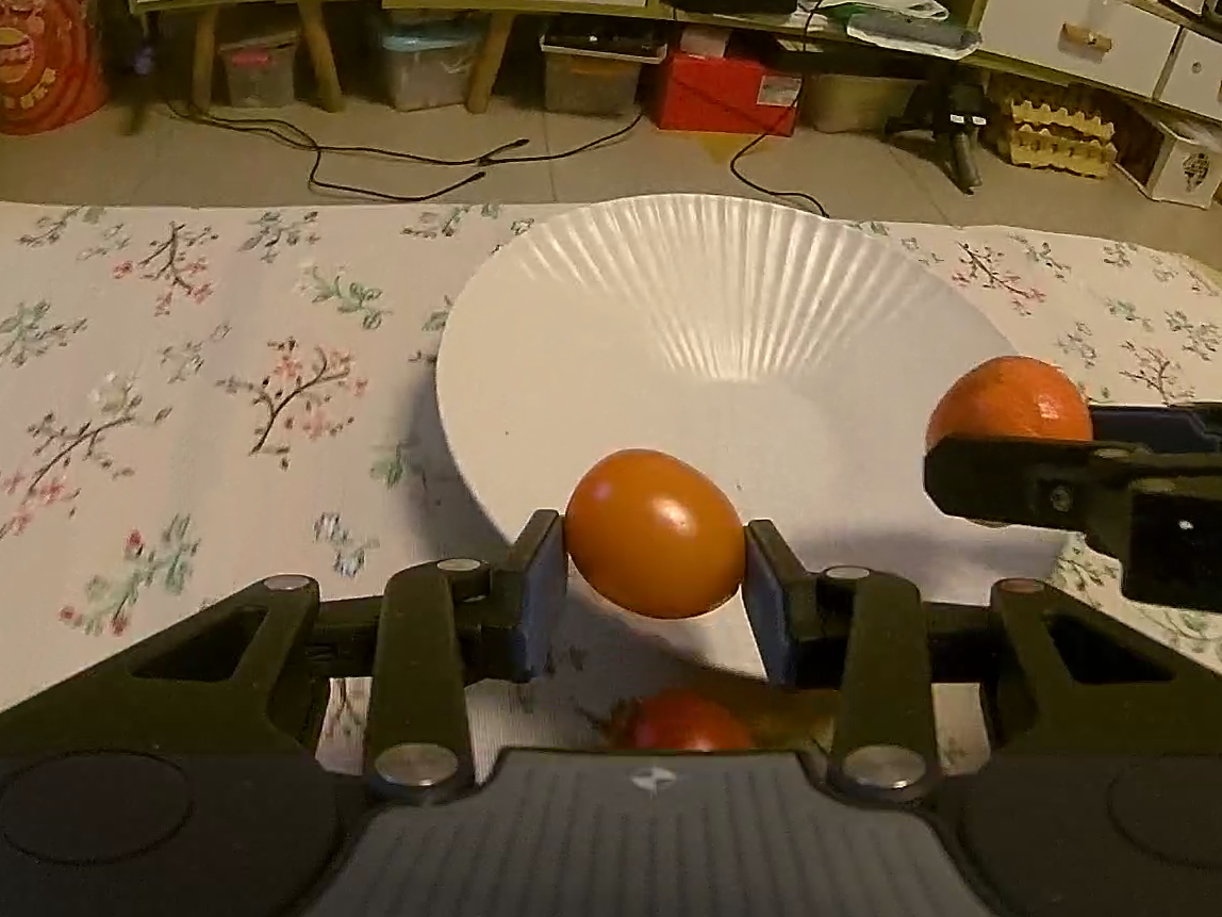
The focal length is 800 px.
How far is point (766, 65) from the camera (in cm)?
114.7
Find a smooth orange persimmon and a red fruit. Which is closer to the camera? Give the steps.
Smooth orange persimmon: pixel (656, 530), depth ≈ 14.1 cm
Red fruit: pixel (681, 722), depth ≈ 16.9 cm
Depths: 14.1 < 16.9
Answer: smooth orange persimmon
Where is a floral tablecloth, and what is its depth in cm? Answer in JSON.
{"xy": [145, 369], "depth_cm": 25.3}
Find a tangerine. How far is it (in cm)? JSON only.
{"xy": [1012, 402], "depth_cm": 16.8}
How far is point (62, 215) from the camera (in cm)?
30.0
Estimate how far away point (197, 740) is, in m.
0.056
